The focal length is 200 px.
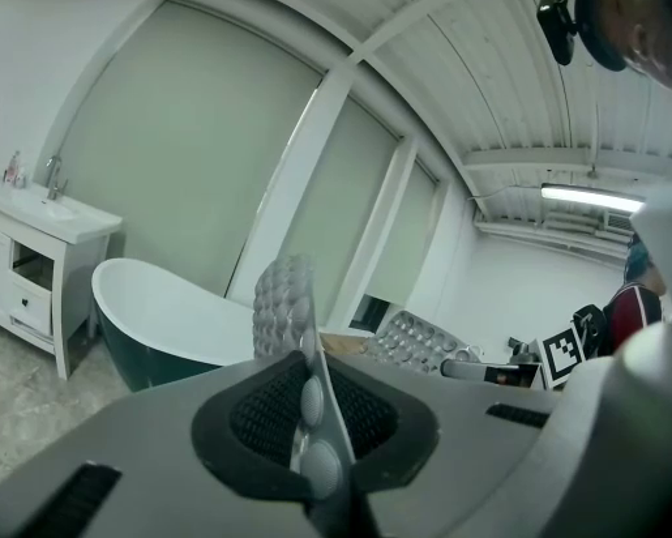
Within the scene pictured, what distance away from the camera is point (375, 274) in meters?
1.992

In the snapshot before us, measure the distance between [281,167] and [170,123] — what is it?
81.5 cm

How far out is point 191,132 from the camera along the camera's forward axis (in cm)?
87.2

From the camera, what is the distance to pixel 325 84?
1162mm

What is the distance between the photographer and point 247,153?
1119 mm

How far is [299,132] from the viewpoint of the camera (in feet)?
3.889

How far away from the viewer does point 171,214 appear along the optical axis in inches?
37.81

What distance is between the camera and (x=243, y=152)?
1.101 meters

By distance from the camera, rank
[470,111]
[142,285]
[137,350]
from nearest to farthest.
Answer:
[137,350], [142,285], [470,111]

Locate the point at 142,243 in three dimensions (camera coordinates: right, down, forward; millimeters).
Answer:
(-1221, -139, 895)

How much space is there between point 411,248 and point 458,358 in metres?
2.095

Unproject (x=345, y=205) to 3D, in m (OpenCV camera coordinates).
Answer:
(0.088, -0.553, 1.676)

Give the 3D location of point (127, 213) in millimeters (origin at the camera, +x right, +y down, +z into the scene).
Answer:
(-1282, -322, 787)

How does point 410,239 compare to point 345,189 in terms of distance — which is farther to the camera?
point 410,239

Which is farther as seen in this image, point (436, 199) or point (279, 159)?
point (436, 199)

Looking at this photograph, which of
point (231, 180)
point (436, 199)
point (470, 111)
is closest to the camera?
point (231, 180)

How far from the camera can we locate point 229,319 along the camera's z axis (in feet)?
3.577

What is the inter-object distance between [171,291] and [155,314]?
0.161 metres

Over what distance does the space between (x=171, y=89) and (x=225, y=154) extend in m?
0.612

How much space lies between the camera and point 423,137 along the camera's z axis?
1.764m

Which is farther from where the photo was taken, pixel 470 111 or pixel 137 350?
pixel 470 111

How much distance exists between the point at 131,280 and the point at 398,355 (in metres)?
1.170

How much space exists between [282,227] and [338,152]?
0.833 metres
